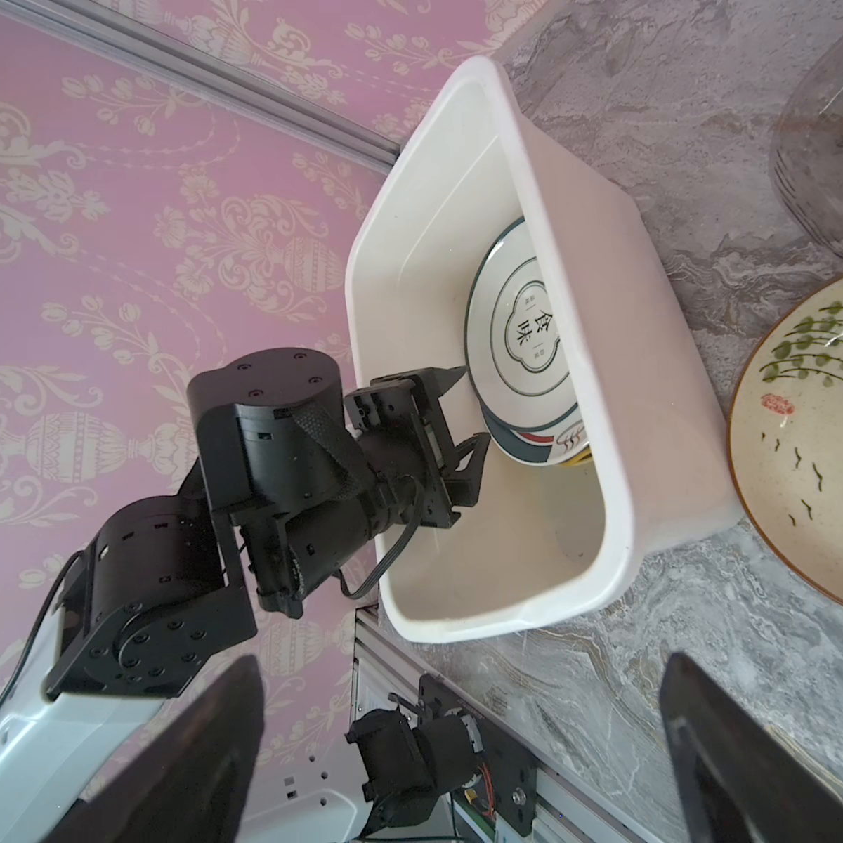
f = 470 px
Relative to the end effector, the white dark-rimmed plate seen at (525, 342) falls on the right.
Measured from the camera, the white dark-rimmed plate seen at (525, 342) is 44 cm away.
